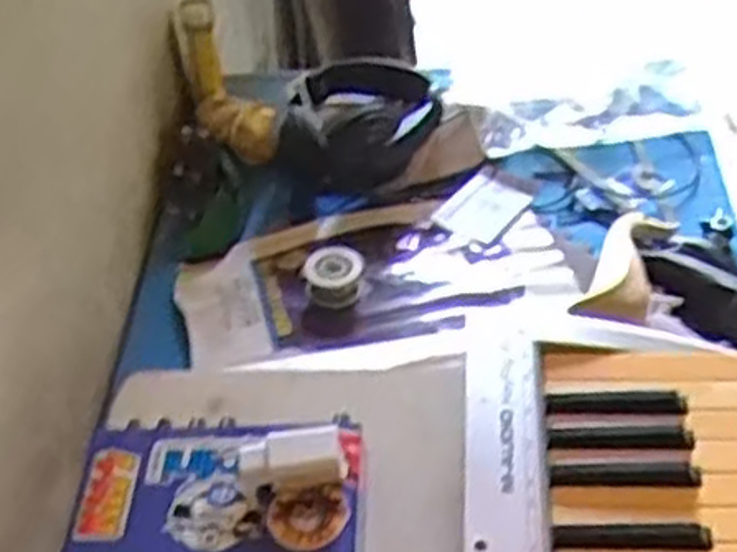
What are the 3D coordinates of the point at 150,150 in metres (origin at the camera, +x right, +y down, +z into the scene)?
(-0.216, -0.124, 1.075)

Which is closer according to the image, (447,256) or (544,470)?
(544,470)

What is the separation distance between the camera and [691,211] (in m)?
1.047

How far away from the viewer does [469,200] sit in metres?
1.096

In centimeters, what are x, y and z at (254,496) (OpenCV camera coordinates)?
(-6.7, 13.0, 63.7)

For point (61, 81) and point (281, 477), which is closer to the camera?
point (281, 477)

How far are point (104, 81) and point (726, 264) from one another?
23.12 inches

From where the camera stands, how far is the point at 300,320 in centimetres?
100.2

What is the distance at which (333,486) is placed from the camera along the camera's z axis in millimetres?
639

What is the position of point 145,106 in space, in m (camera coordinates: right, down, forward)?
(-0.226, -0.172, 1.099)

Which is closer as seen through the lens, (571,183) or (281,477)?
(281,477)

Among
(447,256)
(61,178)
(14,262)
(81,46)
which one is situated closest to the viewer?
(14,262)

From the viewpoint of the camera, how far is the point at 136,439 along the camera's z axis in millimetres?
684

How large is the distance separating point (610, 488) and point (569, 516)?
3.1 cm

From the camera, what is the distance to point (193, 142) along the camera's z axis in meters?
1.103

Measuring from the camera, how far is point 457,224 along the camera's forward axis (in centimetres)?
107.7

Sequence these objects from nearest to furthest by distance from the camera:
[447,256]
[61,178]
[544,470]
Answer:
[544,470] → [61,178] → [447,256]

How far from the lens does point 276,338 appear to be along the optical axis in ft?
3.147

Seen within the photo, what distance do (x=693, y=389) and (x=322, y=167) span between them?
1.692 ft

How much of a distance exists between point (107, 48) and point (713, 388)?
0.649 meters

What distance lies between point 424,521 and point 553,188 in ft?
1.698

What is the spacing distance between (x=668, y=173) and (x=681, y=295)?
0.207m

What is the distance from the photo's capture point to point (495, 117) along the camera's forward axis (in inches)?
44.81
